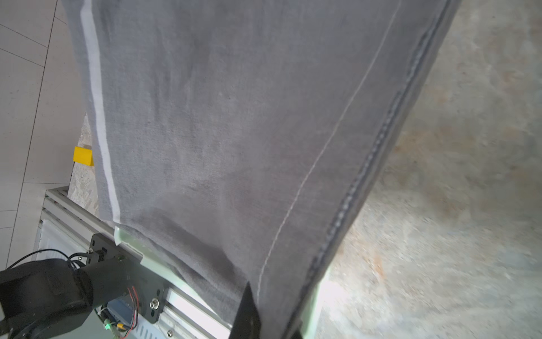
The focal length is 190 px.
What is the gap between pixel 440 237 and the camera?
195mm

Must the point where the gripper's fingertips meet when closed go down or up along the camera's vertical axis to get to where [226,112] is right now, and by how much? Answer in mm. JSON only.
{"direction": "up", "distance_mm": 87}

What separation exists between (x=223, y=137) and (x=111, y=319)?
401mm

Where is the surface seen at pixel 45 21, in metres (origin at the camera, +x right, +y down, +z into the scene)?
(-0.434, -0.286, 0.377)

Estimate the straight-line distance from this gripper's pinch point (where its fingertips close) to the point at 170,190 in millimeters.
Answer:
89

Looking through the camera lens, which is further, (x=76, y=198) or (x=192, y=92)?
(x=76, y=198)

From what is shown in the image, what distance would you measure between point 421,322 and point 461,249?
0.268 feet

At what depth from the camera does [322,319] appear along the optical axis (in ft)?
0.764

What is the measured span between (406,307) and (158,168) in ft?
0.902

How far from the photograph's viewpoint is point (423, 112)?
20.4 centimetres

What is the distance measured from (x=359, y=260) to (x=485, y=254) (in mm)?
112

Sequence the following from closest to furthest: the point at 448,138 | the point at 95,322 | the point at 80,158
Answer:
the point at 448,138, the point at 95,322, the point at 80,158

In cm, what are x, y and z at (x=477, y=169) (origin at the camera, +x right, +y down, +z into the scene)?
(21.0, -0.6, 18.7)

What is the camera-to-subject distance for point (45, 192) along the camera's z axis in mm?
455

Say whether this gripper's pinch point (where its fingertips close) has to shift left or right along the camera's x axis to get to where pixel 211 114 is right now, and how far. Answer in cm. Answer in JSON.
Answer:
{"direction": "left", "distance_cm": 3.4}

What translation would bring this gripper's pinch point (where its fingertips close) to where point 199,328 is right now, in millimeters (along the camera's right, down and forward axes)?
(-101, 168, 196)

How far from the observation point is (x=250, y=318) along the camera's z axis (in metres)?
0.067

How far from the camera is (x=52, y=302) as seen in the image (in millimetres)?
237

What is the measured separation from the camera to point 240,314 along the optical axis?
68 millimetres

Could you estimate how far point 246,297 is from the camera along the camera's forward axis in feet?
0.255

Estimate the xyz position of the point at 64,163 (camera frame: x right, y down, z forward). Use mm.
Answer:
(-473, -27, 448)

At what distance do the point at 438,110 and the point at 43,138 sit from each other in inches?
27.66

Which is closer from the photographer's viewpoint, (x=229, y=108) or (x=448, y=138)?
(x=229, y=108)

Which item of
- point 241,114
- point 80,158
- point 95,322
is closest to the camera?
point 241,114

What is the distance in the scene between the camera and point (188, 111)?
12.4 centimetres

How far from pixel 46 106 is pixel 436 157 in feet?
2.252

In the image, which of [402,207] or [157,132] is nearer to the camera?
[157,132]
